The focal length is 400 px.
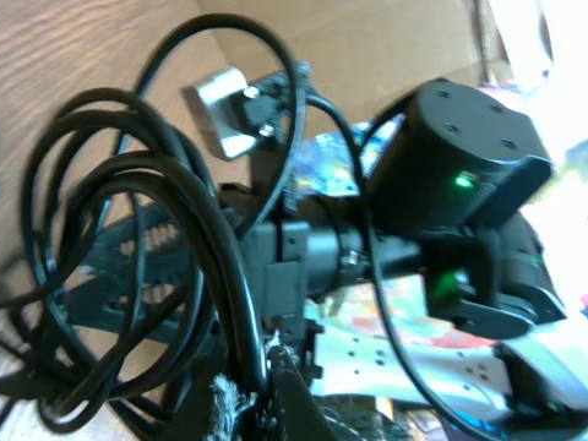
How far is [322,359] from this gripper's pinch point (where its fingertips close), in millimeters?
327

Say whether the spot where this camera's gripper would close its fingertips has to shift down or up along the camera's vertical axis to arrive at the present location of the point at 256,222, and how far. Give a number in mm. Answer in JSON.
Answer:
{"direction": "up", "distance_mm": 33}

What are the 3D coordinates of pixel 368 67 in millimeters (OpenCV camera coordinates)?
(138, -289, 768)

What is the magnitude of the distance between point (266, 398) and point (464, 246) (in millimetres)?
183

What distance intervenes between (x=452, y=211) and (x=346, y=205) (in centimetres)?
5.5

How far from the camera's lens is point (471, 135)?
18.2 centimetres

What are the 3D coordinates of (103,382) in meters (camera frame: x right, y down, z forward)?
(-0.070, 0.060, 0.140)

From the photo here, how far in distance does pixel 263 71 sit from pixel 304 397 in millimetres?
799

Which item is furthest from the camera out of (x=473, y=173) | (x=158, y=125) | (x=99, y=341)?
(x=99, y=341)

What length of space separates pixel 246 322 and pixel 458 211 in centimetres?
15.0

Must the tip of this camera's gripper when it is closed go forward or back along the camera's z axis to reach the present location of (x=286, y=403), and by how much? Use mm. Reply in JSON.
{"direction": "back", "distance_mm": 30}

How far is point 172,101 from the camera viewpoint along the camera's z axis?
22.56 inches

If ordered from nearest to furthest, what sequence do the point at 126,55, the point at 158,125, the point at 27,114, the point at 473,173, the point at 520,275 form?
1. the point at 158,125
2. the point at 473,173
3. the point at 520,275
4. the point at 27,114
5. the point at 126,55

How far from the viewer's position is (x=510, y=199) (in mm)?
210

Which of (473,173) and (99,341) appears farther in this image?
(99,341)

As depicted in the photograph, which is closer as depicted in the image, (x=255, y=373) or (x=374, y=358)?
(x=255, y=373)

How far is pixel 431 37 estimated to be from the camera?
28.66 inches

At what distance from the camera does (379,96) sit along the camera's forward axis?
0.80 meters

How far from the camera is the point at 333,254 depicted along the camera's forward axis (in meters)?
0.22

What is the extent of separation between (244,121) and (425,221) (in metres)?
0.10

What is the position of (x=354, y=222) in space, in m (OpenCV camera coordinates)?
(0.033, 0.001, 0.223)

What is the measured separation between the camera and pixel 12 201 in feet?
1.04

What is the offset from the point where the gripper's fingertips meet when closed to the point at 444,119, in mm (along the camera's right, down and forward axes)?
(76, -79, 89)

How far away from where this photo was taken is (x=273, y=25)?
737 millimetres

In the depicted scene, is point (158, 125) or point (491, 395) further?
point (491, 395)

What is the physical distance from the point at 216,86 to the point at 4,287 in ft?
0.85

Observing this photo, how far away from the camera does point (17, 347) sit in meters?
0.30
